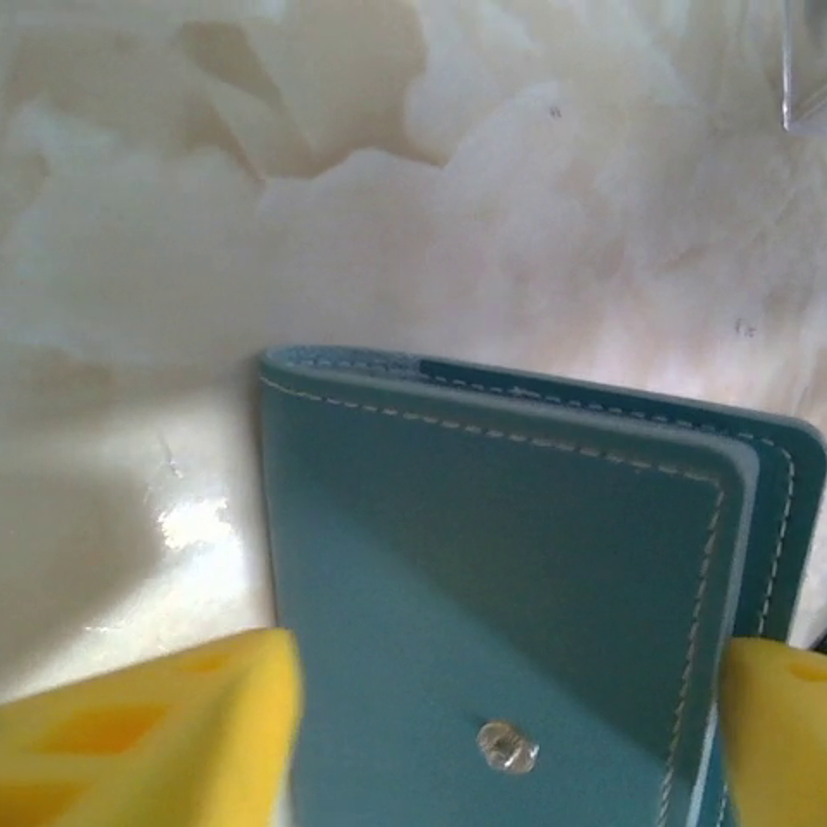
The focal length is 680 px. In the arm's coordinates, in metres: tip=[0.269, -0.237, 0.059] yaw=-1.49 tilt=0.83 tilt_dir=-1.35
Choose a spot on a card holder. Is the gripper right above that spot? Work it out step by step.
Card holder: at (497, 552)
Spot straight below the gripper: (507, 666)
Offset right in the picture ≈ 0.000 m
Offset up in the picture ≈ 0.016 m
Picture right, in the arm's axes = (cos(yaw), sin(yaw)) = (cos(-1.49), sin(-1.49)) = (0.081, -0.997)
Picture up, in the arm's axes = (-sin(yaw), cos(yaw)) = (0.997, 0.081)
Move = offset right × picture right + offset up × picture up = 0.000 × (0.081, -0.997) + 0.016 × (0.997, 0.081) = (0.016, 0.001) m
Goal = tip + move = (0.269, -0.237) + (0.016, 0.001) = (0.285, -0.236) m
Length of the move = √(0.016² + 0.001²) = 0.016 m
Lined up (within 0.02 m)? 0.016 < 0.02, so yes
